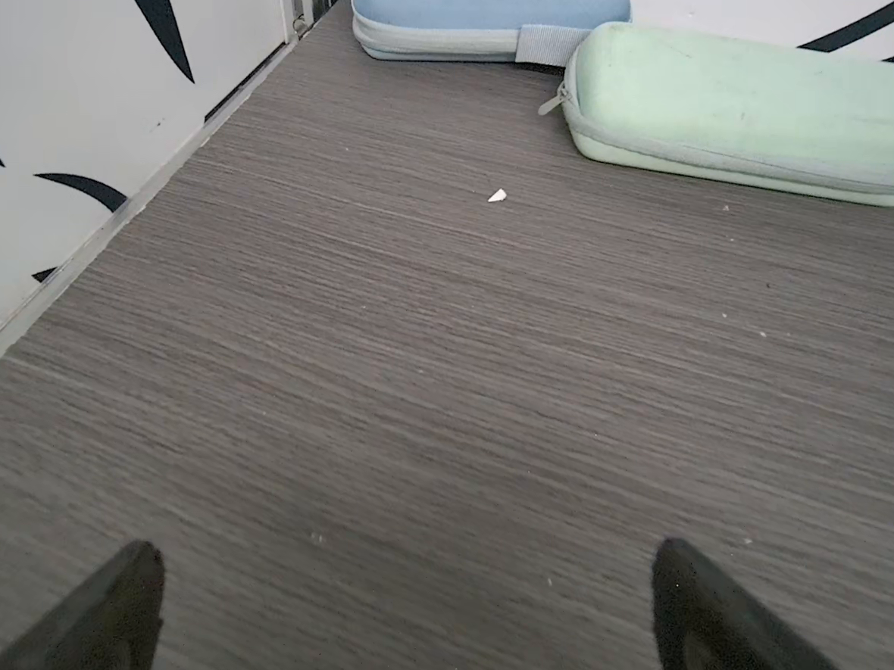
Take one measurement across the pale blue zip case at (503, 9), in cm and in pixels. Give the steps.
Real size ≈ 17.3 cm
Opposite edges: (351, 5), (629, 14)
Size in the image = √((629 − 351)² + (14 − 5)²) = 278 px
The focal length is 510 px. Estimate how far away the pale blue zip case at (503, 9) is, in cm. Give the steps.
Distance = focal length × real size / size in the image = 510 × 17.3 / 278 = 31.7 cm
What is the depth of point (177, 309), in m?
0.211
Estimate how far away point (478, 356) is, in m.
0.195
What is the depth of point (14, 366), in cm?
19.4
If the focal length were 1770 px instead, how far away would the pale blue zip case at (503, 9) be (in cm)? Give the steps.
Distance = focal length × real size / size in the image = 1770 × 17.3 / 278 = 110.1 cm
